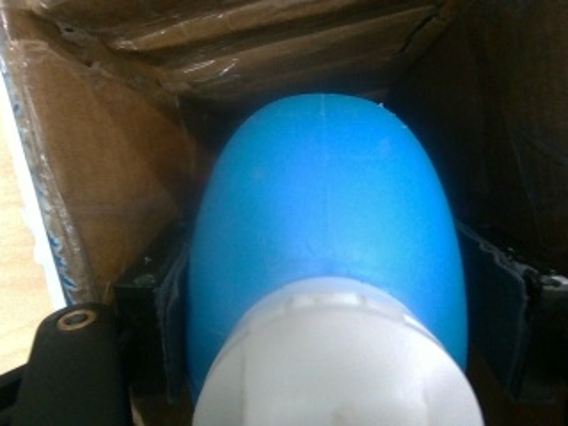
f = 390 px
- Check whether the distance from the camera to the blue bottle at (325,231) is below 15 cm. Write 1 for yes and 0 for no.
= 1
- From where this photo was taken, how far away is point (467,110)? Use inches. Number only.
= 4.6
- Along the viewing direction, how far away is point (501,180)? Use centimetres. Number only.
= 9.7
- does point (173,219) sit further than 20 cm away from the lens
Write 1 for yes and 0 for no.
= 0
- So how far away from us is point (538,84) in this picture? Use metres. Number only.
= 0.083
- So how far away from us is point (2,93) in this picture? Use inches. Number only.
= 9.8
